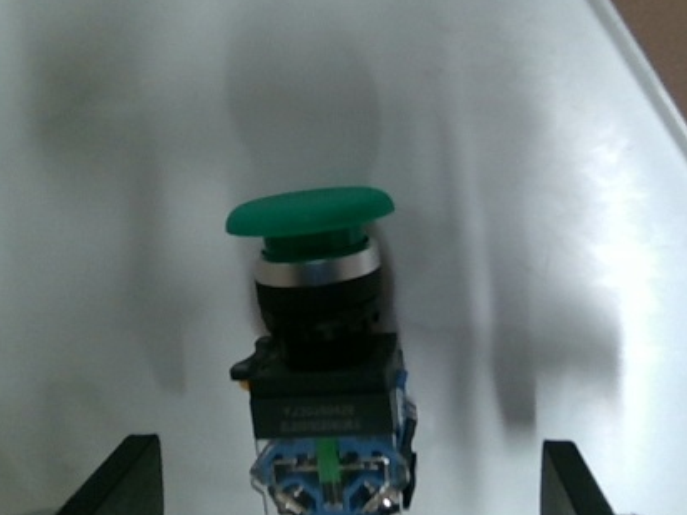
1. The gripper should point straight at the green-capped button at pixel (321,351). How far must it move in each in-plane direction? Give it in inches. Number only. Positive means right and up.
-0.3, +1.2
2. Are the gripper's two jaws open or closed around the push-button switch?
Open
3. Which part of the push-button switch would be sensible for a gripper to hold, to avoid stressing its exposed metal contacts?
The black body
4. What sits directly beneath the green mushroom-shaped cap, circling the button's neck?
A silver metal ring
